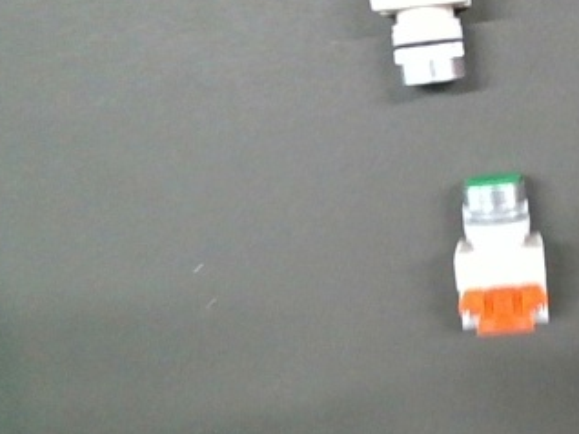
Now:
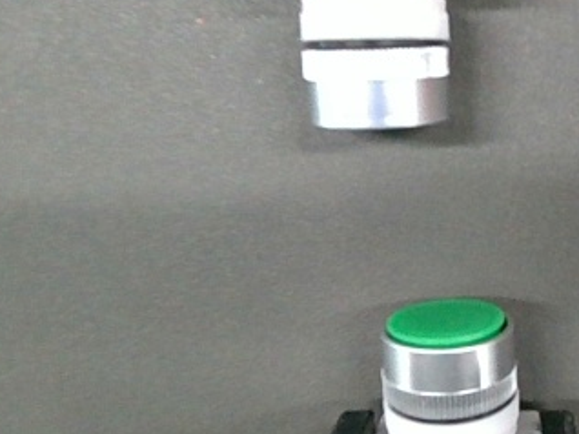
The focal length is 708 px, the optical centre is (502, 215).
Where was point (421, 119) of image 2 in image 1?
[453, 76]
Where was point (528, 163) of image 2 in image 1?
[507, 97]
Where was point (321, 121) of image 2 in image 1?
[405, 82]
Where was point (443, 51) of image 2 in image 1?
[460, 44]
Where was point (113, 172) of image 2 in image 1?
[294, 124]
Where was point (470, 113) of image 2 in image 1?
[476, 73]
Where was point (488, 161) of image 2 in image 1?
[487, 98]
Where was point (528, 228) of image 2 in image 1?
[510, 131]
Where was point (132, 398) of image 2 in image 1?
[308, 247]
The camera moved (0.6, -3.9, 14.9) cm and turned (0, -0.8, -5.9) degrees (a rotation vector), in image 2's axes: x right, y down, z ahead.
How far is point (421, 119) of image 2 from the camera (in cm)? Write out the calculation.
Match in image 1: (453, 76)
Lens distortion: small
Without the rotation = (453, 76) rotated by (0, 0.8, 5.9) degrees = (477, 72)
Parallax in x = 477 - 421 = 56 px
Pixels from centre = 477 - 502 = -25 px
Depth = (focal length * move right - pixels from centre * move ahead) / parallax = (708 * 0.6 - (-25) * 14.9) / 56 = (424.8 - (-372.5)) / 56 = 797.3 / 56 = 14.2 cm
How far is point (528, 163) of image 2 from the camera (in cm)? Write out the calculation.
Match in image 1: (507, 97)
Lens distortion: small
Without the rotation = (507, 97) rotated by (0, 0.8, 5.9) degrees = (529, 99)
Parallax in y = 99 - 163 = -64 px
Pixels from centre = 99 - 215 = -116 px
Depth = (focal length * move down - pixels from centre * move ahead) / parallax = (708 * (-3.9) - (-116) * 14.9) / (-64) = (-2761.2 - (-1728.4)) / (-64) = -1032.8 / (-64) = 16.1 cm
